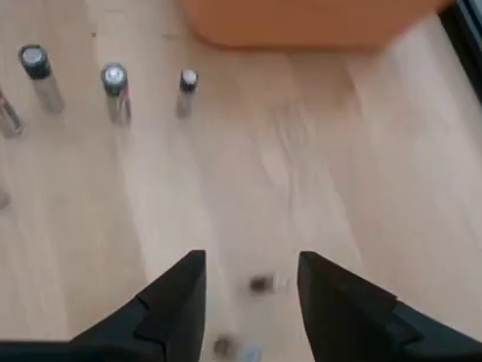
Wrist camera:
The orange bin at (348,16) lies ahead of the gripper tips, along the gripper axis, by 7.1 inches.
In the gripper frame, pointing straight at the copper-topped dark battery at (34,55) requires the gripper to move up.
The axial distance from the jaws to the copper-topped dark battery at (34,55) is 4.5 inches.
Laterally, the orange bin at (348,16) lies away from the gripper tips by 2.9 inches right.
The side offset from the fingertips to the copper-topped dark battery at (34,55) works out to 4.2 inches left.
